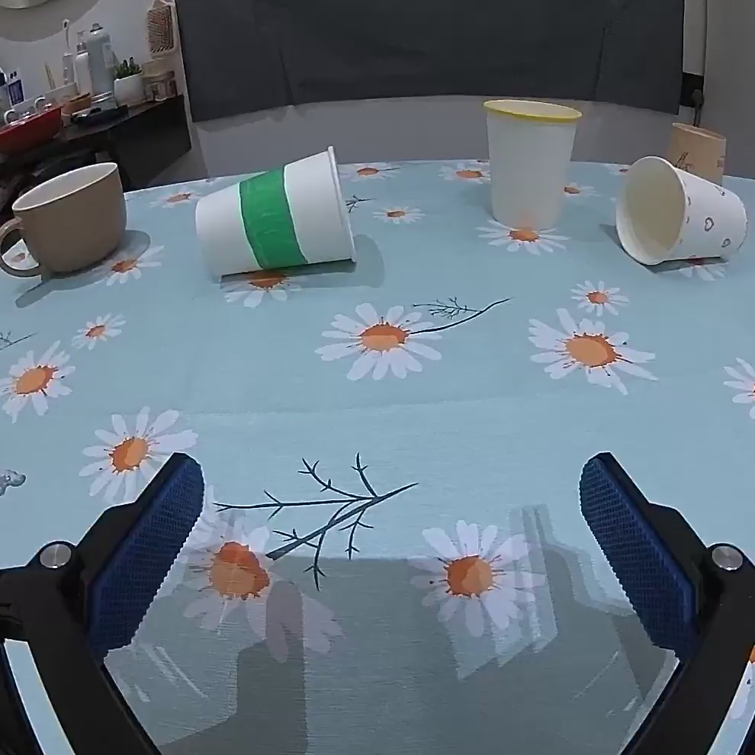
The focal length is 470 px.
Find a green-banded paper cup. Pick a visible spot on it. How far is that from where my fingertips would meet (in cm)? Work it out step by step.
Where the fingertips would meet: at (387, 449), depth ≈ 13.1 cm
Green-banded paper cup: at (286, 216), depth ≈ 25.6 cm
Ahead = object depth - fingertip depth = 25.6 - 13.1 = 12.5 cm
Right of the fingertips ≈ -5.7 cm
Down from the fingertips ≈ -9.7 cm
Straight-line distance = √(ahead² + right² + down²) = √(12.5² + (-5.7)² + (-9.7)²) = 16.8 cm
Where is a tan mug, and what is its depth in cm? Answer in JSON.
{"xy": [70, 220], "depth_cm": 28.7}
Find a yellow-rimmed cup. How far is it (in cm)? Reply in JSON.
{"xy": [532, 136], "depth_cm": 28.9}
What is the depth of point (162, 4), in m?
0.742
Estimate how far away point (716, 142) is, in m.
0.290
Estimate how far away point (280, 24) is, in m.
0.804
